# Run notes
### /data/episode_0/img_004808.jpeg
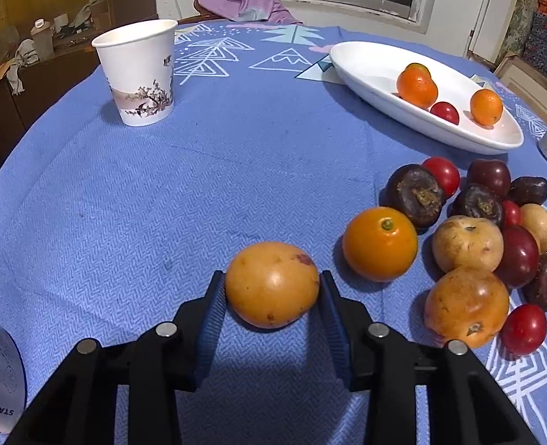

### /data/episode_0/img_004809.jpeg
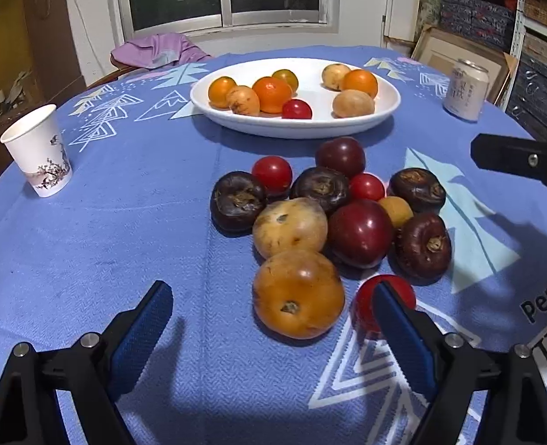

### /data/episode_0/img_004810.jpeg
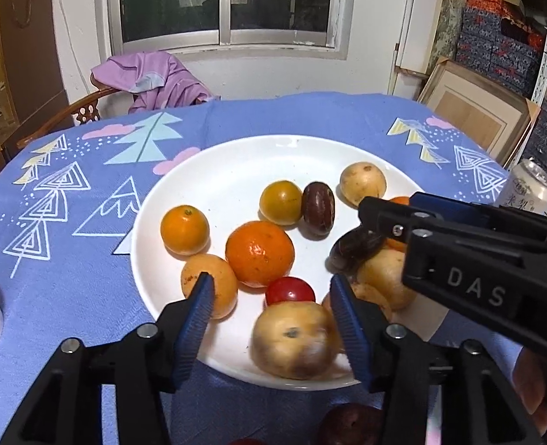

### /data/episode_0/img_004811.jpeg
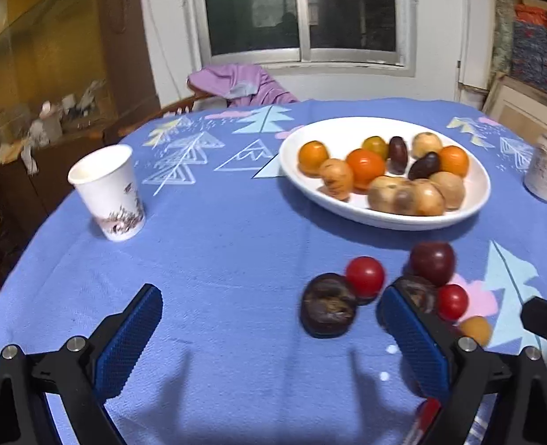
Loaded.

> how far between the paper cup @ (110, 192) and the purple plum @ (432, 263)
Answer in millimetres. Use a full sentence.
Taking depth into account, the paper cup @ (110, 192) and the purple plum @ (432, 263) are 279 millimeters apart.
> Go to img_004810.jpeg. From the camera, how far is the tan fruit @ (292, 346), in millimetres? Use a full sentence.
The estimated depth of the tan fruit @ (292, 346) from the camera is 118 millimeters.
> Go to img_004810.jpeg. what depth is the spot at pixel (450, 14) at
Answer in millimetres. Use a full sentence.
The depth of the spot at pixel (450, 14) is 903 millimeters.
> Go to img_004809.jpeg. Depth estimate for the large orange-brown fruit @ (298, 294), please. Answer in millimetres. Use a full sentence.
Along the camera's viewing axis, the large orange-brown fruit @ (298, 294) is 117 millimeters out.
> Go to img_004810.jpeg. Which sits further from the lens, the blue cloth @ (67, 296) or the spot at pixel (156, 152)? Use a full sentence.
Between the spot at pixel (156, 152) and the blue cloth @ (67, 296), the greater distance from the camera belongs to the spot at pixel (156, 152).
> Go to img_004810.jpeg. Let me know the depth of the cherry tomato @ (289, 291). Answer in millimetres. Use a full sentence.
The camera sees the cherry tomato @ (289, 291) at a depth of 156 millimeters.
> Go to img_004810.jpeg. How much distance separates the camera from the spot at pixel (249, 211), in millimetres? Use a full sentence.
From where the picture was taken, the spot at pixel (249, 211) is about 248 millimeters away.
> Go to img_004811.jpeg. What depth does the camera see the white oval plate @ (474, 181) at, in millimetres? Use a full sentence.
Along the camera's viewing axis, the white oval plate @ (474, 181) is 259 millimeters out.
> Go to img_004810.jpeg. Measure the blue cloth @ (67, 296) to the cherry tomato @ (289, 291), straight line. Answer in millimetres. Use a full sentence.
The real-world distance between the blue cloth @ (67, 296) and the cherry tomato @ (289, 291) is approximately 182 millimeters.
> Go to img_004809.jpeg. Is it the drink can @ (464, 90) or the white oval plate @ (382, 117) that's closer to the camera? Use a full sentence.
Of the drink can @ (464, 90) and the white oval plate @ (382, 117), the lower depth value goes to the white oval plate.
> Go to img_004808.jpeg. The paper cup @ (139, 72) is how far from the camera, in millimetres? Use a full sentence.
Looking through the camera, the paper cup @ (139, 72) is about 168 millimeters away.
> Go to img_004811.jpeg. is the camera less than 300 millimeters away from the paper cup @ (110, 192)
yes
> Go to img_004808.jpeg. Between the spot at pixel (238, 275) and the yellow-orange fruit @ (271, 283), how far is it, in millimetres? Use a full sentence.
The direct distance between the yellow-orange fruit @ (271, 283) and the spot at pixel (238, 275) works out to 15 millimeters.
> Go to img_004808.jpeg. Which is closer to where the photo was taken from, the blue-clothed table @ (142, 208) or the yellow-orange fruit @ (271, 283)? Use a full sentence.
Of the blue-clothed table @ (142, 208) and the yellow-orange fruit @ (271, 283), the shallower in depth is the yellow-orange fruit.
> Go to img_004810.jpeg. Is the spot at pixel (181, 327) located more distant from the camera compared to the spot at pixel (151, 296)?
no
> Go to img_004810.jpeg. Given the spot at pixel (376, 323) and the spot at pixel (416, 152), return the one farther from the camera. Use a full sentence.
Between the spot at pixel (376, 323) and the spot at pixel (416, 152), the object deeper in the scene is the spot at pixel (416, 152).
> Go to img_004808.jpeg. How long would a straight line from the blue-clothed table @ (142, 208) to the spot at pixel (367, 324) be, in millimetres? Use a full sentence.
The vector from the blue-clothed table @ (142, 208) to the spot at pixel (367, 324) has a length of 137 millimeters.
